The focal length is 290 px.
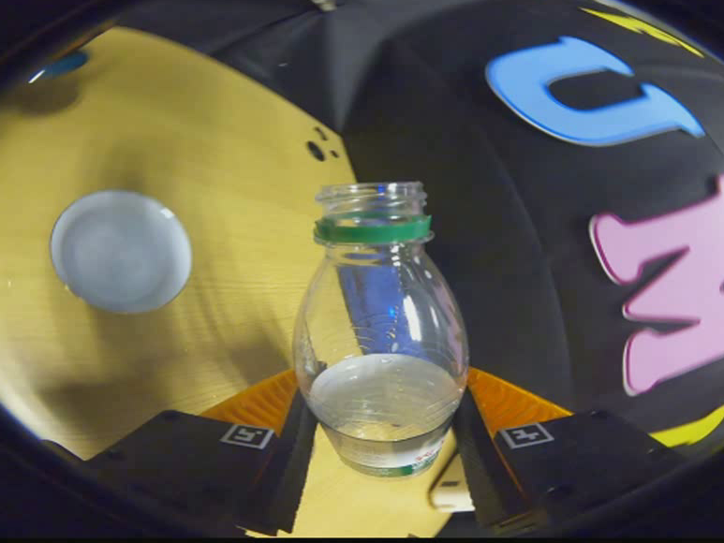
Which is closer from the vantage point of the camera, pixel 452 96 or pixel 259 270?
pixel 259 270

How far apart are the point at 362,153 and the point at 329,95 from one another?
181 mm

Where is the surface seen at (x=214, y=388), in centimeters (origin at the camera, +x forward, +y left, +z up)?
(16.1, 10.5, -9.2)

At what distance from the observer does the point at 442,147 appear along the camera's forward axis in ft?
1.284

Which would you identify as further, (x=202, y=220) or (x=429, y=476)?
(x=429, y=476)

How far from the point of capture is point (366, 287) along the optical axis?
0.285 ft

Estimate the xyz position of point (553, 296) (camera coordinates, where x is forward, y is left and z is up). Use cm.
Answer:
(30.3, -24.5, -3.6)

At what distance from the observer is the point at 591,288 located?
265mm

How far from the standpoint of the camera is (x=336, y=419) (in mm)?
93

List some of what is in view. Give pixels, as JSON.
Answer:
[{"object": "water bottle", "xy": [380, 336]}]

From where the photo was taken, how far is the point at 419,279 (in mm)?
90

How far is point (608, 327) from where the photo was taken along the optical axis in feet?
0.812

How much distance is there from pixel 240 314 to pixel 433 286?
0.570ft

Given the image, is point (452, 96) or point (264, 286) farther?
point (452, 96)

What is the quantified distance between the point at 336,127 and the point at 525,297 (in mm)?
525

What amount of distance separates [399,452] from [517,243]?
0.331 meters

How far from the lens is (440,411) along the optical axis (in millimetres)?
92

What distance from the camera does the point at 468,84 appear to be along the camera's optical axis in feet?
1.102
